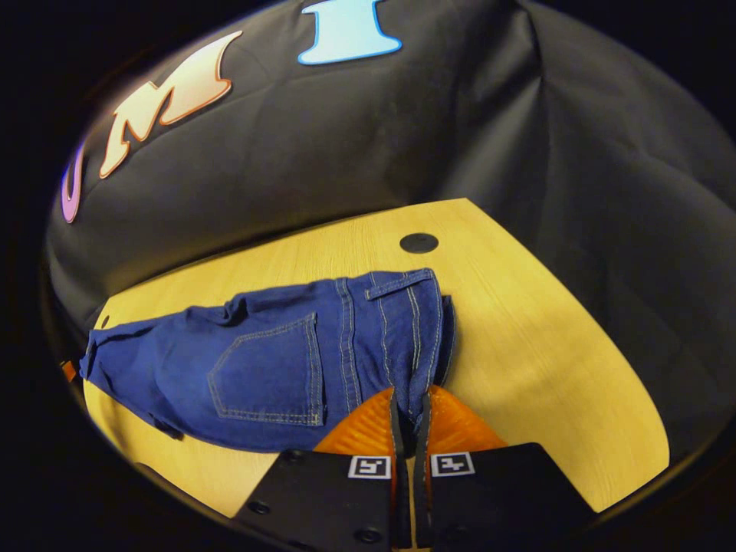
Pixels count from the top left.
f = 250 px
Measured from the camera, the spot at (219, 440) is 5.8 in away.
Going straight from the spot at (227, 229) to the spot at (233, 359) covers 12.8 in.
The range from the camera to the spot at (227, 229) is 16.9 in.
The actual distance between the spot at (277, 188) and the spot at (219, 440) is close to 16.6 in.
The camera sees the spot at (277, 188) at a depth of 15.9 in.
The range from the camera to the spot at (530, 198) is 18.7 in.
From the camera's viewpoint, the closer of the spot at (520, 121) and the spot at (233, 359) is the spot at (233, 359).
Looking through the camera, the spot at (598, 264) is about 15.3 in away.
